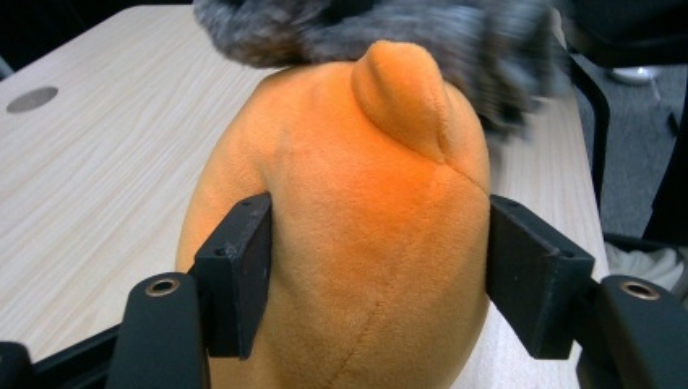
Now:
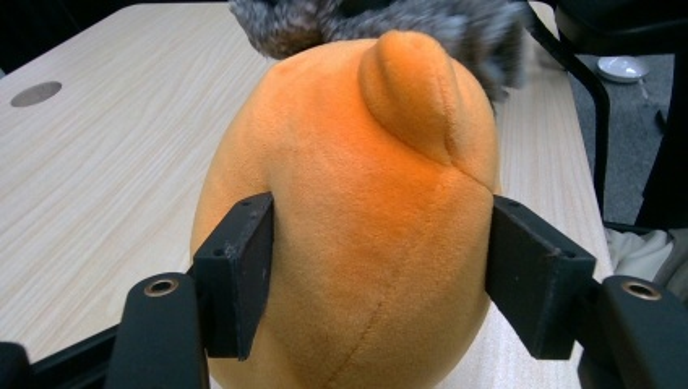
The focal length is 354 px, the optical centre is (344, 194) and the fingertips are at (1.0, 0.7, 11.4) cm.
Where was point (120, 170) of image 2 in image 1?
[111, 182]
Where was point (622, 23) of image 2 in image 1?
[634, 35]
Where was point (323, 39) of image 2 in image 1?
[301, 49]
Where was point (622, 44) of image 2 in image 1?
[631, 56]
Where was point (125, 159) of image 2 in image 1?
[116, 170]
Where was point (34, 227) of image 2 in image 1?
[21, 241]
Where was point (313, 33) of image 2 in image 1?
[285, 43]
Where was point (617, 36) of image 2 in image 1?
[627, 48]
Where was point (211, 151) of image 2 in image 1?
[202, 164]
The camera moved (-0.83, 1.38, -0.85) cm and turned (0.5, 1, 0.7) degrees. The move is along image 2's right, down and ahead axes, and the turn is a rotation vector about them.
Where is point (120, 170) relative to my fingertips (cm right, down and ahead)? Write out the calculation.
Match in image 1: (111, 182)
Lens distortion: small
Corrected for the turn = (111, 182) rotated by (-0.5, -1, -0.7) degrees = (102, 188)
Shift in x = 102 - 120 = -18 px
Pixels from centre = 102 - 344 = -242 px
Depth = (focal length * move right - pixels from centre * move ahead) / shift = (354 * (-0.83) - (-242) * (-0.85)) / (-18) = (-293.82 - 205.7) / (-18) = -499.52 / (-18) = 27.8 cm
Right of the camera = (x - centre x) * depth / focal length = (120 - 344) * 27.8 / 354 = -17.6 cm
Down from the camera = (y - centre y) * depth / focal length = (170 - 194) * 27.8 / 354 = -1.9 cm
Offset = (right, down, depth) - fingertips = (-17.6, -1.9, 27.8) - (1.0, 0.7, 11.4) = (-18.6, -2.6, 16.4) cm
If I closed now, would that point be between the fingertips? no
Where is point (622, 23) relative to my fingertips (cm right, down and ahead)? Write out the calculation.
Match in image 1: (634, 35)
Lens distortion: small, but there's too little parallax to triangulate reliably
Depth ≈ 24.5 cm
Right of the camera ≈ 19.5 cm
Down from the camera ≈ -12.0 cm
Offset = (right, down, depth) - fingertips = (19.5, -12.0, 24.5) - (1.0, 0.7, 11.4) = (18.5, -12.7, 13.1) cm
If I closed now, would that point be between the fingertips? no
